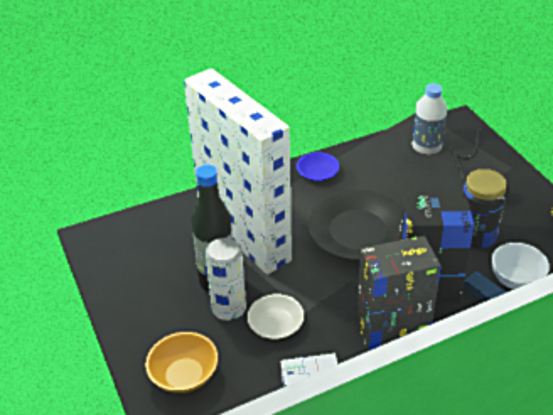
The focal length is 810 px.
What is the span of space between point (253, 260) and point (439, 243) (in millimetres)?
328

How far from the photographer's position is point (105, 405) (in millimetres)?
1974

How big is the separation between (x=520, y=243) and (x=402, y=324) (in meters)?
0.281

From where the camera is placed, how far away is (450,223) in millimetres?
1169

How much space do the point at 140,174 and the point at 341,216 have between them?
1294mm

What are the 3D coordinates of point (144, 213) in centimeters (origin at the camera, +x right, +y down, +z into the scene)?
(-23.3, 1.0, 146.0)

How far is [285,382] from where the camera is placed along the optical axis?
1.150 meters

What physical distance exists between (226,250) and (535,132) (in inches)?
72.07

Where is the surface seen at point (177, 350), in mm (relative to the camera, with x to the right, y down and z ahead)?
(-144, 210, 1218)

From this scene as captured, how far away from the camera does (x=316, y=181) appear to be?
149.9 centimetres

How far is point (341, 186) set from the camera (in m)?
1.500

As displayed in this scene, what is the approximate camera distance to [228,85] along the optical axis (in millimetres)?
1257

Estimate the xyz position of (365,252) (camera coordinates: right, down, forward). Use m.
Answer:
(0.126, 0.064, 1.145)

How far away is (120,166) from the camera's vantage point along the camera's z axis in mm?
2635

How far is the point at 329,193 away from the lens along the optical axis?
1.487 metres

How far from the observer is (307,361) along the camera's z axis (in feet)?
3.852
